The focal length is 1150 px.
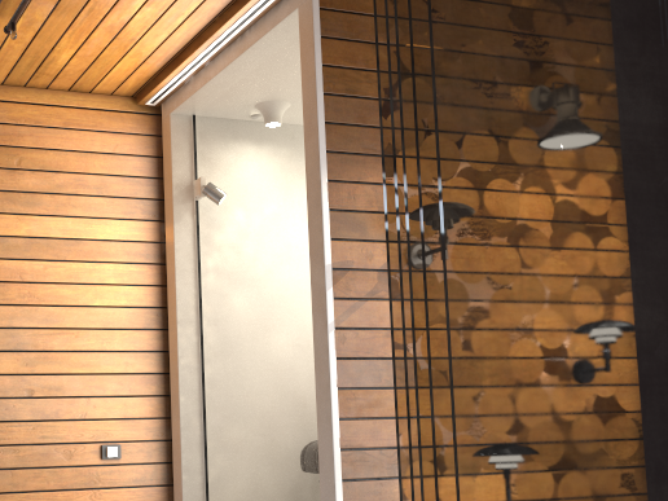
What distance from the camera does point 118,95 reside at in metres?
7.00

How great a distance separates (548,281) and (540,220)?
14 centimetres

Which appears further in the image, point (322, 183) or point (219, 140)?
point (219, 140)

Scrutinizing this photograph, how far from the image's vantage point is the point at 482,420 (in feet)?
7.98

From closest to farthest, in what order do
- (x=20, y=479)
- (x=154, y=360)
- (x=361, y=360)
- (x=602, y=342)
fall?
1. (x=602, y=342)
2. (x=361, y=360)
3. (x=20, y=479)
4. (x=154, y=360)

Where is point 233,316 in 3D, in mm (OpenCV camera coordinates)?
(-607, 399, 6911)

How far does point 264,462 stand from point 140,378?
2.97 ft

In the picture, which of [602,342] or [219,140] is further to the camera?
[219,140]

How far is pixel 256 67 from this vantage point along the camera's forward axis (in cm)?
625

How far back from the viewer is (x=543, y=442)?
2.50 m

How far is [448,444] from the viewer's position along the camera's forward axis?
97.4 inches

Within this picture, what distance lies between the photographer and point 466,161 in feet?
8.30

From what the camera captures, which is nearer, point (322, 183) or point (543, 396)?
point (543, 396)

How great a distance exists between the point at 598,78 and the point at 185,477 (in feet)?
14.6

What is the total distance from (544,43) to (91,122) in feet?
15.2

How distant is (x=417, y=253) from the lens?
102 inches

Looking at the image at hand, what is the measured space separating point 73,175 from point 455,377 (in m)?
4.77

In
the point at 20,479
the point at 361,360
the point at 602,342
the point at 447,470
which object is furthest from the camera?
the point at 20,479

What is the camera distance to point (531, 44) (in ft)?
8.76

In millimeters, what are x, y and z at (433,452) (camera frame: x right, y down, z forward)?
(216, 443, 2518)

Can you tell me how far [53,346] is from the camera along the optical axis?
653 cm

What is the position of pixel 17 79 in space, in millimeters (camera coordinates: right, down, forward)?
(-1836, -994, 6600)

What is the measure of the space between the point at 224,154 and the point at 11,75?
53.8 inches
